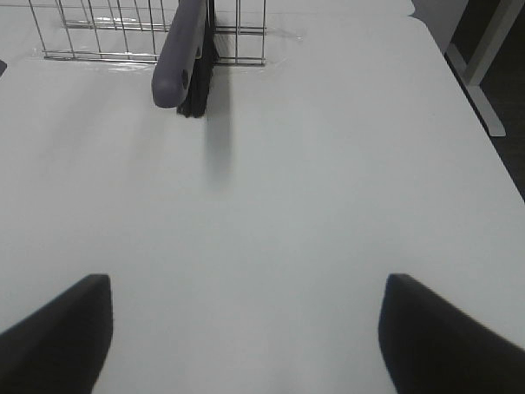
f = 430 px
Along where the gripper points, the separation between its tips and the brush handle is 0.320m.
For the TCP to aim directly at the brush handle, the required in-plane correction is 0.053m left and 0.055m up.
